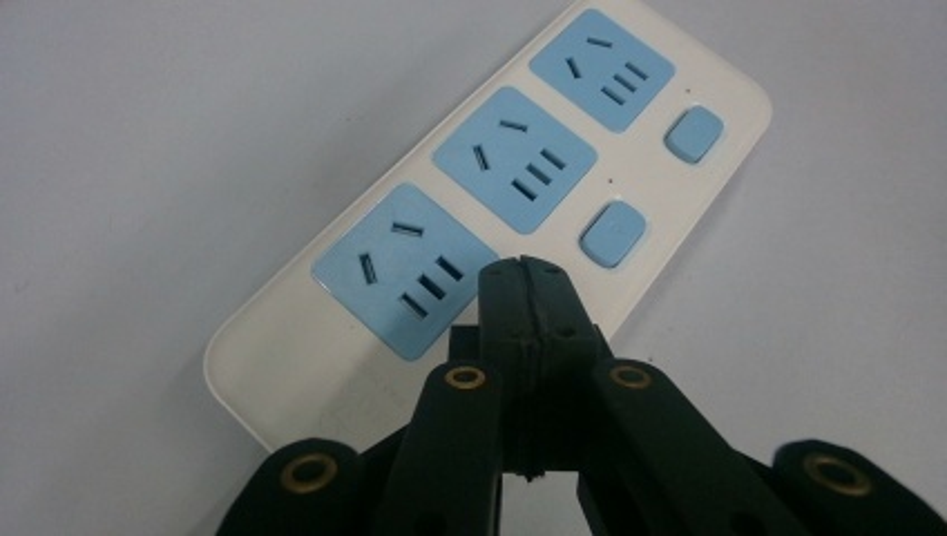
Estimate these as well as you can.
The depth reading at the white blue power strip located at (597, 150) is thirteen centimetres.
